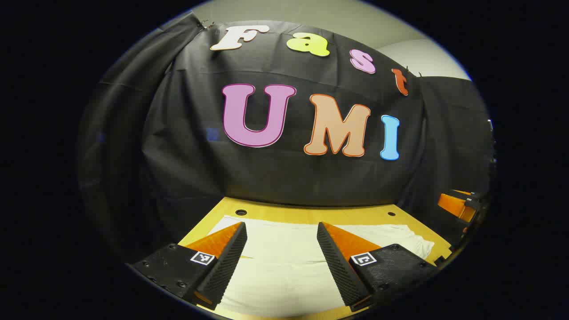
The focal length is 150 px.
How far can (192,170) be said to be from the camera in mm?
643

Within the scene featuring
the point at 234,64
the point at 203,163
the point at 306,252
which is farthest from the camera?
the point at 203,163

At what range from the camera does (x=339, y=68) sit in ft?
1.621

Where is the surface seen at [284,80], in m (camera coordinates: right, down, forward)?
(0.000, -0.398, 0.511)

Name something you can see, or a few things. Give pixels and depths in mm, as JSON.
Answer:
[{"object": "black cloth wall", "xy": [284, 178], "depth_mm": 636}, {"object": "yellow wooden table", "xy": [311, 215], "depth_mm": 585}]

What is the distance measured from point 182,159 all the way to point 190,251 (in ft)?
2.397

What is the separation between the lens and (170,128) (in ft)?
1.760

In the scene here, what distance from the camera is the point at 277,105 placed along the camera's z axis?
0.545 meters

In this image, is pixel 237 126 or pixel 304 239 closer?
pixel 304 239

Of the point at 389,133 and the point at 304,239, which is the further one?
the point at 389,133

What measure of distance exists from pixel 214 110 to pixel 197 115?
0.330ft

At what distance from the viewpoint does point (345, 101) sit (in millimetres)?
539

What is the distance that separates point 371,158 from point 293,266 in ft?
2.060

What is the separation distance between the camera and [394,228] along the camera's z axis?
1.312ft

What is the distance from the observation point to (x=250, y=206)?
64.4 cm

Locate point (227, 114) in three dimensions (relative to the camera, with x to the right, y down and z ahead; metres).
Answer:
(-0.251, -0.238, 0.556)

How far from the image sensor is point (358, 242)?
84 millimetres

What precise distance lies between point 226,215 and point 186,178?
342mm
